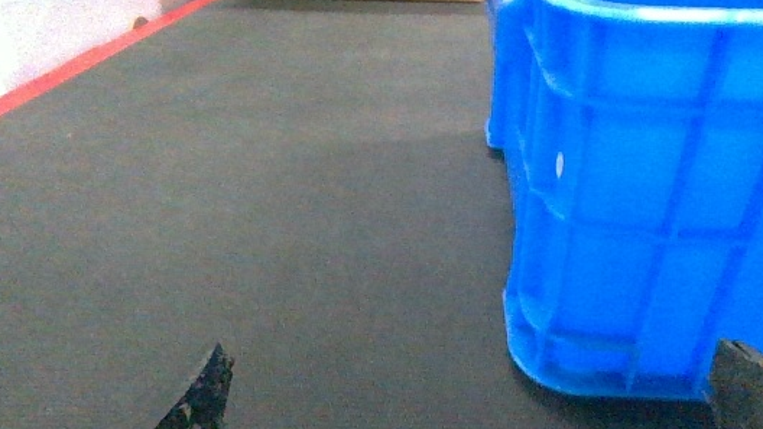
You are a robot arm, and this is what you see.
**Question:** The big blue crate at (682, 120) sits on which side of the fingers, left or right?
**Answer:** That's right.

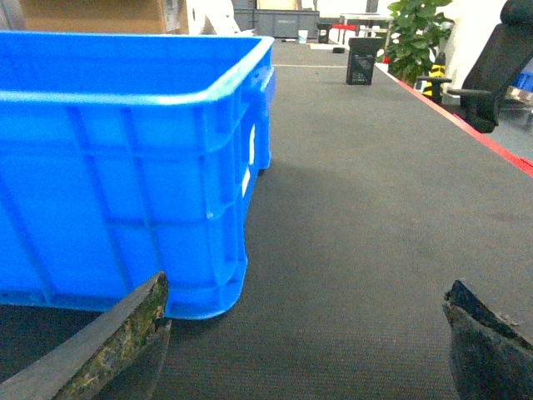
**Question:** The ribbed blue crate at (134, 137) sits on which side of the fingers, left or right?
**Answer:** That's left.

